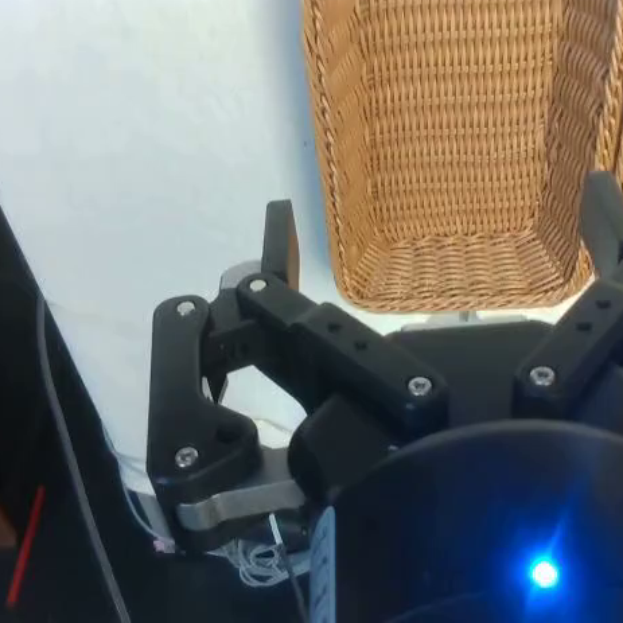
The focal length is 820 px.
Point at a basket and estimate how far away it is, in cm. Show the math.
Pixel: (466, 94)
Endpoints: (316, 143), (618, 143)
Size in pixels = 618 - 316 = 302 px
True size ≈ 19.9 cm
Distance = focal length · true size / size in pixels = 820 · 19.9 / 302 = 54.0 cm
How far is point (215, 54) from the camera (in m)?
0.57
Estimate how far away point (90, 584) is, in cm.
110.8
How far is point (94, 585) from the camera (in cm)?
110.8
